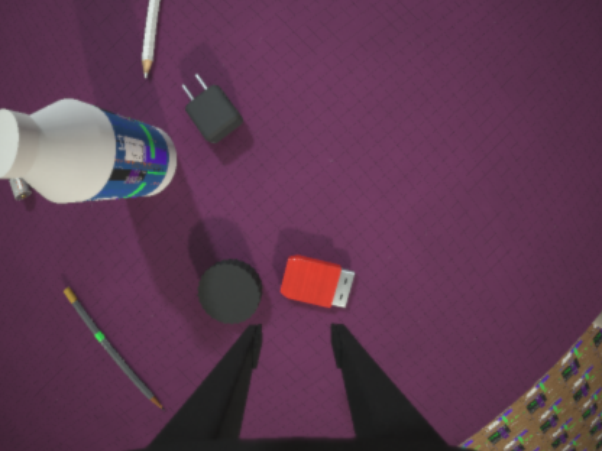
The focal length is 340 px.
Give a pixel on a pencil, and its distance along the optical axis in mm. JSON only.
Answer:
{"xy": [110, 347], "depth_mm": 269}

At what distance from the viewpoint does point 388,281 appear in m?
0.258

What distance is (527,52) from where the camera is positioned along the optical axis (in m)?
0.230

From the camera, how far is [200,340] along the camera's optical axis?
10.60 inches

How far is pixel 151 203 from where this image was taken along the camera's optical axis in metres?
0.256

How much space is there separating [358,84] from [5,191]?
0.359 m

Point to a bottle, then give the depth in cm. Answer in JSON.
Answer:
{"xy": [78, 152], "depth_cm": 13.8}

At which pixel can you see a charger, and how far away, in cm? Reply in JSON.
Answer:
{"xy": [213, 113], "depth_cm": 22.3}

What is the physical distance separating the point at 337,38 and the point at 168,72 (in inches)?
5.45

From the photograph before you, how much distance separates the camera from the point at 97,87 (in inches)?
9.68

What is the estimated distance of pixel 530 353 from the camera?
26.3cm

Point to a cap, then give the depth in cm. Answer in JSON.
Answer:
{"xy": [230, 291], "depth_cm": 24.4}

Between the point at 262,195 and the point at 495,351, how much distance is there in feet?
0.812

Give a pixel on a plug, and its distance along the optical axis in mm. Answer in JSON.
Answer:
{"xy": [316, 282], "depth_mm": 247}

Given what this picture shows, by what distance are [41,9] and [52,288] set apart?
29.3 cm

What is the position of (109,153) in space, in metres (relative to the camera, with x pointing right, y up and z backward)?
(-0.100, 0.036, -0.157)

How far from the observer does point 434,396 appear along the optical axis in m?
0.270

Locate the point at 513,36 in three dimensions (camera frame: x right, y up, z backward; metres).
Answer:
(0.189, 0.162, -0.229)

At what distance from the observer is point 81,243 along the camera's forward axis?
0.863 ft
